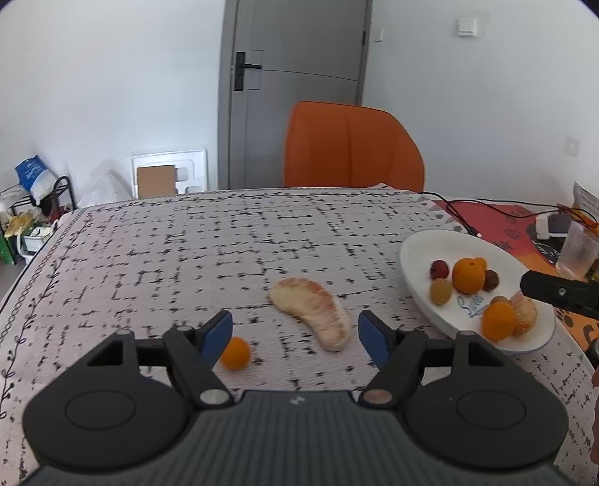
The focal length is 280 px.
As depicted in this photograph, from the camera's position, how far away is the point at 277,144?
1.621 metres

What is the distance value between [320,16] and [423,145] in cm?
101.2

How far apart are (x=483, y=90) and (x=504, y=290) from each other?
0.899 meters

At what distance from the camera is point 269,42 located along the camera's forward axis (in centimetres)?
125.3

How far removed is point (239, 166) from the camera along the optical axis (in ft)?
5.328

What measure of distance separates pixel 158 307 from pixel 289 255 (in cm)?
15.4

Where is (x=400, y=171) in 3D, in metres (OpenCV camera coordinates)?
(0.318, -0.243, 0.799)

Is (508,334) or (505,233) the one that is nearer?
(508,334)

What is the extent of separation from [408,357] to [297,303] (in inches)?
6.78

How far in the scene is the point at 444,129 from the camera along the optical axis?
38.97 inches

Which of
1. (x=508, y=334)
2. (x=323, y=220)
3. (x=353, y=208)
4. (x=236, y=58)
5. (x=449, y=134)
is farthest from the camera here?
(x=236, y=58)

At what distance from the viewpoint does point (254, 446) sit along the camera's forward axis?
1.73 inches

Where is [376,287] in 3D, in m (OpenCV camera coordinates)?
(0.083, 0.039, 0.285)

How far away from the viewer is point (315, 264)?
0.309m

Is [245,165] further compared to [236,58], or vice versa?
[245,165]

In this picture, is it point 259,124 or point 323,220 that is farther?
point 259,124

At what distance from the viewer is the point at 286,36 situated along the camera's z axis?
1257 millimetres

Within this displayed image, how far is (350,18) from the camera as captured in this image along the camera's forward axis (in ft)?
4.129

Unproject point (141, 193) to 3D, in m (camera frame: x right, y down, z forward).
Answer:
(-0.931, -0.341, 1.459)

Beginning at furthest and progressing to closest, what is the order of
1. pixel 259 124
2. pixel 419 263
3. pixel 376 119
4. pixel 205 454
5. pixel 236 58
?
pixel 259 124 → pixel 236 58 → pixel 376 119 → pixel 419 263 → pixel 205 454

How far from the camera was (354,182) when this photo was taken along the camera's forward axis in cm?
81.2

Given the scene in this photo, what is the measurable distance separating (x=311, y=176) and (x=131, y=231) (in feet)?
1.545

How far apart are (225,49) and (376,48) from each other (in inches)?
34.73
